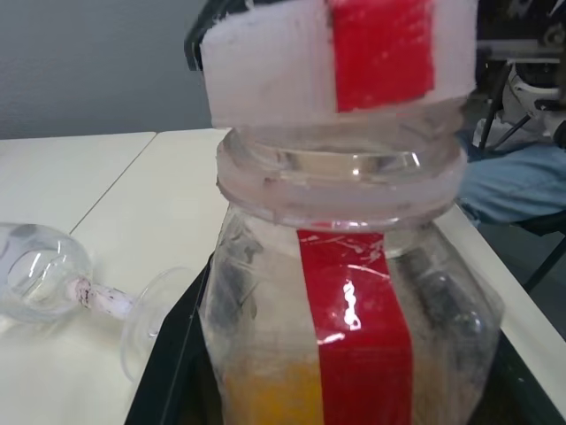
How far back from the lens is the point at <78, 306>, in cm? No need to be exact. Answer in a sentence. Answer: Seen from the camera, the point at <78, 306> lies at a depth of 26 centimeters.
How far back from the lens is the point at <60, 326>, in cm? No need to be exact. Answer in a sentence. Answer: Seen from the camera, the point at <60, 326> lies at a depth of 25 centimeters.
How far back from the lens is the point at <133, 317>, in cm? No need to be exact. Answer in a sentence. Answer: Seen from the camera, the point at <133, 317> lies at a depth of 25 centimeters.
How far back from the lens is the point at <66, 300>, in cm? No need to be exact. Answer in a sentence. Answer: Seen from the camera, the point at <66, 300> lies at a depth of 25 centimeters.
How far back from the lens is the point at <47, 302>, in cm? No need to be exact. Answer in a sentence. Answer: Seen from the camera, the point at <47, 302> lies at a depth of 25 centimeters.
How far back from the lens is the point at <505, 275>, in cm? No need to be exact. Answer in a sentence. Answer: Seen from the camera, the point at <505, 275> lies at a depth of 28 centimeters.
